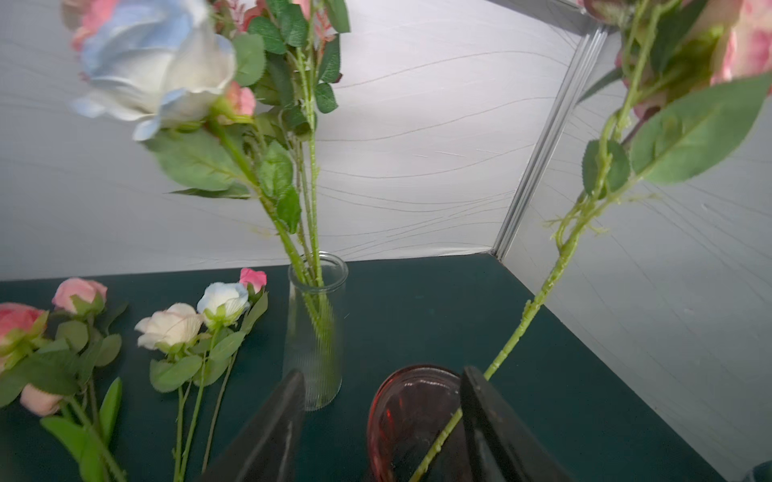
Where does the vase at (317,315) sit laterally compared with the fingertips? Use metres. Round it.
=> For the vase at (317,315): 0.07 metres left.
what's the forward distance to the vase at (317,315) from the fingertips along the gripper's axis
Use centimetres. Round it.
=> I'd say 18 centimetres.
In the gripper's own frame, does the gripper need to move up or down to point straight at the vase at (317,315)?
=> You'd move down.
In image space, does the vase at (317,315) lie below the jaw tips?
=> No.
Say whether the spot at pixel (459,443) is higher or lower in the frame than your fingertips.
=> The spot at pixel (459,443) is lower in the frame.
